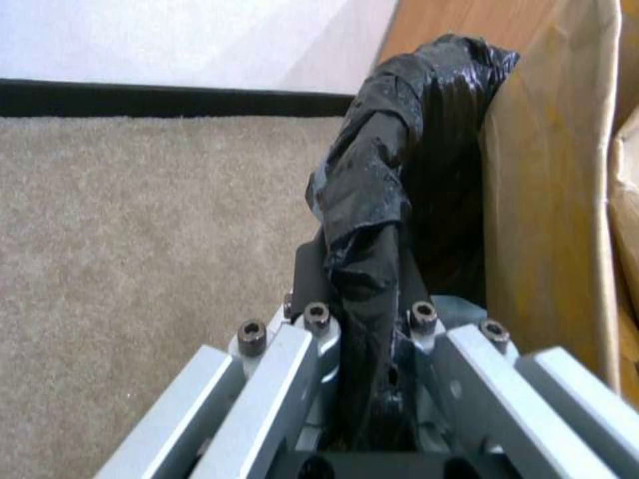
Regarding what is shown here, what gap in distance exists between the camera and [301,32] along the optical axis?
0.69 m

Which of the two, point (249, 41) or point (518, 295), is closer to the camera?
point (518, 295)

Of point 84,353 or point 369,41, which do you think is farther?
point 369,41

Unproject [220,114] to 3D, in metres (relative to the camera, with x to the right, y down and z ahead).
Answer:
(-0.216, -0.201, 0.706)

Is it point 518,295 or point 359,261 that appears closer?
point 359,261

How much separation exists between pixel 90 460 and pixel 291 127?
1.999 ft

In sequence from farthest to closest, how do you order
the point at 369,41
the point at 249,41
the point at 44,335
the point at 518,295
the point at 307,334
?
the point at 369,41 > the point at 249,41 > the point at 44,335 > the point at 518,295 > the point at 307,334

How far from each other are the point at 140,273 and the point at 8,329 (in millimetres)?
147

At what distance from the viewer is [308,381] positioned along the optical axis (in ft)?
0.27

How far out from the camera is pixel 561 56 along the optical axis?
11.5 cm

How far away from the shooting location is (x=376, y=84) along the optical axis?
13.5cm

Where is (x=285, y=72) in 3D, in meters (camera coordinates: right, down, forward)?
(-0.077, -0.282, 0.735)

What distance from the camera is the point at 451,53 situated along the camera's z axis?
149 millimetres

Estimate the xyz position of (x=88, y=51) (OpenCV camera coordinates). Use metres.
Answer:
(-0.379, -0.228, 0.525)

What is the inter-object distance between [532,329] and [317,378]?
0.297 feet

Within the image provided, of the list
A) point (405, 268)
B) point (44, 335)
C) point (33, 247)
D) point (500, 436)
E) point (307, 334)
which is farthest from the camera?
point (33, 247)

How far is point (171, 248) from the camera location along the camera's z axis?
0.51 m

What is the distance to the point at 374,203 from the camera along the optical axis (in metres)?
0.10

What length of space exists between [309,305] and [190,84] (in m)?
0.65

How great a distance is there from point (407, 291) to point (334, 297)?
2.4 centimetres

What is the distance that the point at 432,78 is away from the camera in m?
0.14

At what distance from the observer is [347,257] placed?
0.10 metres

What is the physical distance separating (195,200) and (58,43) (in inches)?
10.51
